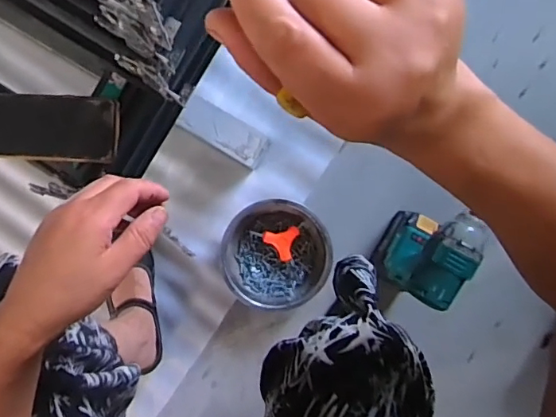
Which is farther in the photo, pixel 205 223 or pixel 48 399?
pixel 205 223

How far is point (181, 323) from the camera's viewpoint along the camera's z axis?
90.3cm

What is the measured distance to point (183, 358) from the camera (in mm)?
907

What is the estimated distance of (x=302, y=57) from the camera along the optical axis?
20.3 cm

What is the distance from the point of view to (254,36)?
21.1 centimetres

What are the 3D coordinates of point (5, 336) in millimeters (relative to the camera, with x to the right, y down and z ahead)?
(-178, 84, 329)

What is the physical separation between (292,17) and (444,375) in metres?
0.834

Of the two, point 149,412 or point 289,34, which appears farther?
point 149,412

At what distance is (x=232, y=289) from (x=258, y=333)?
123mm

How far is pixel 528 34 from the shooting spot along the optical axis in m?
0.906

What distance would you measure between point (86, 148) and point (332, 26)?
461 millimetres

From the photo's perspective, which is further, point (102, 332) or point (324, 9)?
point (102, 332)

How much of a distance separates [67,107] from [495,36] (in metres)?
0.706

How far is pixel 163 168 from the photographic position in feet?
2.913

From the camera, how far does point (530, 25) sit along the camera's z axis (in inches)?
35.75

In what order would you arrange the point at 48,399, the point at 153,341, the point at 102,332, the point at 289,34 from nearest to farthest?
the point at 289,34 < the point at 48,399 < the point at 102,332 < the point at 153,341

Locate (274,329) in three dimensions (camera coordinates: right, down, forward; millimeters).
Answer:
(-8, 212, 917)

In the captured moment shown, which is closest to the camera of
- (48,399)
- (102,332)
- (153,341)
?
(48,399)

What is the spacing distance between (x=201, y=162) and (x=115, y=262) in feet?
1.797

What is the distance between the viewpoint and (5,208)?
91.4cm

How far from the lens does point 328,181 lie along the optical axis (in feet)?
2.937

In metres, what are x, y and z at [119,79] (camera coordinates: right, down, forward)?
(-0.188, -0.153, 0.606)

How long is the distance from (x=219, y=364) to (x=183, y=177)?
13.30 inches
